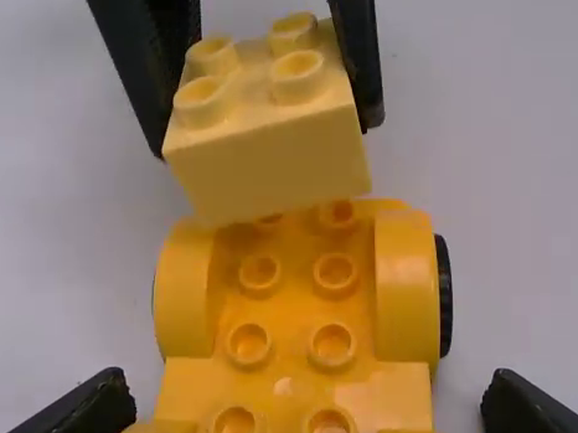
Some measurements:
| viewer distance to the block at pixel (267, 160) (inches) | 3 |
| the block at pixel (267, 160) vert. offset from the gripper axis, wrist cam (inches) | up by 2 |
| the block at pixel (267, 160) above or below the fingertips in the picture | above |
